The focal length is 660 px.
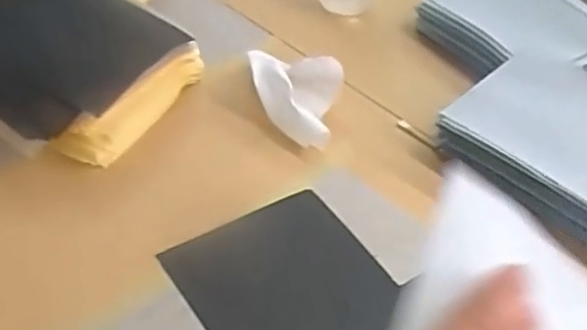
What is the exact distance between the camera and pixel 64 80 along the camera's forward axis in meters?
0.626

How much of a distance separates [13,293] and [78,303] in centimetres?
4.3

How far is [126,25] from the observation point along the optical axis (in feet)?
2.014

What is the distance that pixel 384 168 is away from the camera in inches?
24.13

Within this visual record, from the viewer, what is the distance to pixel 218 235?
1.736 feet

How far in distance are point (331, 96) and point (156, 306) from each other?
271 millimetres

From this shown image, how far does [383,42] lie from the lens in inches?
30.37

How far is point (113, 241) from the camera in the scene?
0.501m

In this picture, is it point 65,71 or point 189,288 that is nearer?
point 189,288

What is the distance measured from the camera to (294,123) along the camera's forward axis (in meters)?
0.605

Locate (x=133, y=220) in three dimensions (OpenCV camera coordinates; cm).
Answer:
(-12.4, 4.4, 51.5)

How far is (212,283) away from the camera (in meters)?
0.510

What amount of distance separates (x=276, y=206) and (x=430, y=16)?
1.092 feet

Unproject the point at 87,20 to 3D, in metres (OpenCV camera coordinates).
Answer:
(-0.191, -0.135, 0.615)

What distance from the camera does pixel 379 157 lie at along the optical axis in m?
0.622

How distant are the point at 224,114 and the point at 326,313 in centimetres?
20.8

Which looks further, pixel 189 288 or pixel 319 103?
pixel 319 103

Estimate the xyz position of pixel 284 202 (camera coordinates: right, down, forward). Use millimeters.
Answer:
(-7, 32, 557)

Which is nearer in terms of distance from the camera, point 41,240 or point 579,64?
point 41,240

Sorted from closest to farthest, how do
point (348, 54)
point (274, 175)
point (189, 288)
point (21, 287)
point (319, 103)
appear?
point (21, 287) < point (189, 288) < point (274, 175) < point (319, 103) < point (348, 54)

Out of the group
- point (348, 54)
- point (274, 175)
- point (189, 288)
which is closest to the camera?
point (189, 288)

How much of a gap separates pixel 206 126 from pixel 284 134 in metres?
0.072

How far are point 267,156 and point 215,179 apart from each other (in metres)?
0.058
